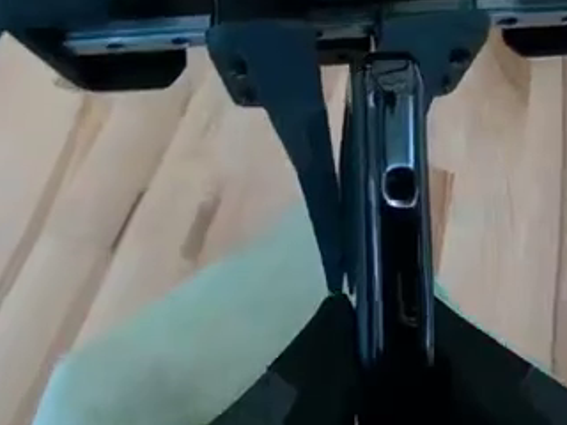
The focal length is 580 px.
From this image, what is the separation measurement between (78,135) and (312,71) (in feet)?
0.84

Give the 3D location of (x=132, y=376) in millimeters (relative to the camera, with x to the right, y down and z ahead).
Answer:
(-75, 83, 293)

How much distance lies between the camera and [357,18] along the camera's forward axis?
0.501 ft

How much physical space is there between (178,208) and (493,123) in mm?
221

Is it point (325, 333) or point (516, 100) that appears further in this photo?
point (516, 100)

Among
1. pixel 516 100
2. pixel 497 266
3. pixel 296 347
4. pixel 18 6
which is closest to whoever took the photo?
pixel 296 347

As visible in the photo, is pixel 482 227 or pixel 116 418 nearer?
pixel 116 418

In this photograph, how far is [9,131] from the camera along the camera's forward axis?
0.37 meters

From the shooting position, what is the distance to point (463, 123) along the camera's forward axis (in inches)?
15.28

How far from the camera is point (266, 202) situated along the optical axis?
35.1cm

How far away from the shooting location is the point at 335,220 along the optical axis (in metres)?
0.16

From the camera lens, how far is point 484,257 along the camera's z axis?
33.5 cm

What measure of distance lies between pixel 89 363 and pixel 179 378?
1.88 inches

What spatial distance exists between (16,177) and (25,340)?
0.10 metres

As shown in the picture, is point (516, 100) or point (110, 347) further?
point (516, 100)

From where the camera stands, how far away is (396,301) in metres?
0.08

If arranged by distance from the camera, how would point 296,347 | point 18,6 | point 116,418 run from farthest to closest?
point 116,418, point 18,6, point 296,347

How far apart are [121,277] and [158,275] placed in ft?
0.07

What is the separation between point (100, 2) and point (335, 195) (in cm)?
8.1

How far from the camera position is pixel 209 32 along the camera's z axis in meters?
0.15

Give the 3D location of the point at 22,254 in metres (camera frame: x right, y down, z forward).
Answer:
(-0.145, 0.024, 0.331)

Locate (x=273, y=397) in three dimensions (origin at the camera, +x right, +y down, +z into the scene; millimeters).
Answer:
(-1, 21, 65)

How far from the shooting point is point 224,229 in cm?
34.1
